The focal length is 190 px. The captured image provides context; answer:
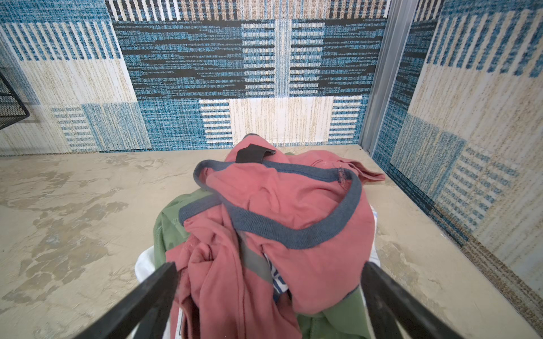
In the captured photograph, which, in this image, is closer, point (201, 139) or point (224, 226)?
point (224, 226)

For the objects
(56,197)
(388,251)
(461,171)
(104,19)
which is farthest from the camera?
(104,19)

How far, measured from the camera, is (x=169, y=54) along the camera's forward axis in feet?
1.329

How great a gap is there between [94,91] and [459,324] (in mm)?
694

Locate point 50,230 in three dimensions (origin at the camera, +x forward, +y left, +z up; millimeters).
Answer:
(275, 315, -85)

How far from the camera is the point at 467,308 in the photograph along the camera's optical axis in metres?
0.191

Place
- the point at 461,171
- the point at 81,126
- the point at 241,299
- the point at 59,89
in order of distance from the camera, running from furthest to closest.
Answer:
the point at 81,126
the point at 59,89
the point at 461,171
the point at 241,299

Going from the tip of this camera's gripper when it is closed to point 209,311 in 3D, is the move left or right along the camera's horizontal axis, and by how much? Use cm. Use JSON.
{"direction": "left", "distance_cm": 3.7}

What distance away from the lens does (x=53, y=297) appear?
20.1cm

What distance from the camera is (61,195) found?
0.337 m

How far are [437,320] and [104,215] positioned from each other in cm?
38.8

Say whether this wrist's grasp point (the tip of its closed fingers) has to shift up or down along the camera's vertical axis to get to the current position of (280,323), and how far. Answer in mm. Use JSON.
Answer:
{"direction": "down", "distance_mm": 52}

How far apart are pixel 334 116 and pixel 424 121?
0.612 ft

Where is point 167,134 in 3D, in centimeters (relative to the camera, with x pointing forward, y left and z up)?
(48.6, 25.8, 7.7)

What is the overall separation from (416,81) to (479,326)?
14.07 inches

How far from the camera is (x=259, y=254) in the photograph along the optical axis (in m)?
0.146

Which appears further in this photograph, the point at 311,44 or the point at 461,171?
the point at 311,44

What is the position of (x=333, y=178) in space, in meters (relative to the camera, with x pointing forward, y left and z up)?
(0.200, -0.068, -0.011)

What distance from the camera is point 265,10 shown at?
1.246 feet

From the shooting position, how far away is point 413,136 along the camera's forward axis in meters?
0.377

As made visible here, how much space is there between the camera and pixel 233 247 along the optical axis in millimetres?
143

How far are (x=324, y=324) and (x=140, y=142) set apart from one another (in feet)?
1.750

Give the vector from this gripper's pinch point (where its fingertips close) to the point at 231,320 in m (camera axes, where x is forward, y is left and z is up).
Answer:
(0.029, 0.023, -0.043)

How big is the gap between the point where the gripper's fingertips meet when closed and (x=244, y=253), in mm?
57

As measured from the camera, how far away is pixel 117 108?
449 millimetres

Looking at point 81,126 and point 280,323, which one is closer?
point 280,323

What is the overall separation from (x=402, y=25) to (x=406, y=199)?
326 mm
